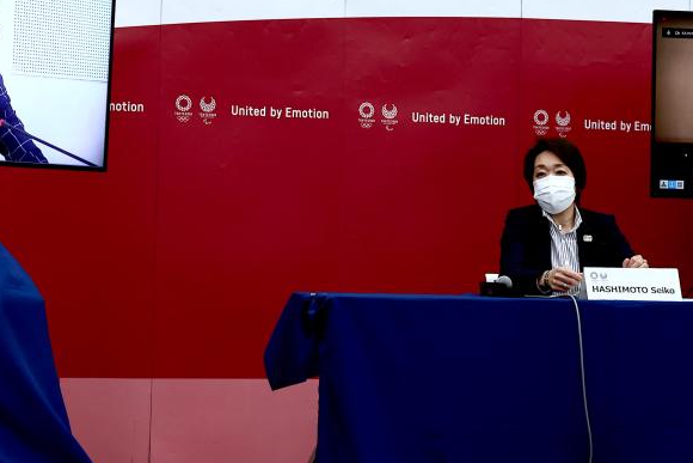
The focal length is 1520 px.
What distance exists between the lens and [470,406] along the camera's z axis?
4093 millimetres

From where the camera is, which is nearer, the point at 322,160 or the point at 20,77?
the point at 20,77

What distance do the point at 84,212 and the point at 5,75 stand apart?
1.65 metres

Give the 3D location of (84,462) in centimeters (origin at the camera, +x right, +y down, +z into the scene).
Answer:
(-69, 61, 410)

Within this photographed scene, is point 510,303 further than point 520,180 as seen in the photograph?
No

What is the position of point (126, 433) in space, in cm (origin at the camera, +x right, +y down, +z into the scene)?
(-81, 74, 573)

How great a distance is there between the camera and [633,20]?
236 inches

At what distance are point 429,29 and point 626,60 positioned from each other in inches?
31.9

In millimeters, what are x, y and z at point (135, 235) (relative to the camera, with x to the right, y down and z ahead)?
(-780, 11, 5727)

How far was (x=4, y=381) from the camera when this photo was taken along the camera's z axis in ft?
13.1

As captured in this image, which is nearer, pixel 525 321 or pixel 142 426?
pixel 525 321

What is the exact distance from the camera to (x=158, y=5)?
5.73 meters

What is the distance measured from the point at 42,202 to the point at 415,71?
1480 millimetres

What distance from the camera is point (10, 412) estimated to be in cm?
400

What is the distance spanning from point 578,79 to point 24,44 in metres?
2.56

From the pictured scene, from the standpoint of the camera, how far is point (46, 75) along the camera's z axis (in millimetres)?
4153

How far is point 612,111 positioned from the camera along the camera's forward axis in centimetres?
599

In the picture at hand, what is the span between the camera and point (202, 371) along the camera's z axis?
5.78m

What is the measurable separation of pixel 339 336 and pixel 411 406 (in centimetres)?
27

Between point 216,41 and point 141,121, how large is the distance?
1.35ft

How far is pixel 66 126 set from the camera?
4.18 meters
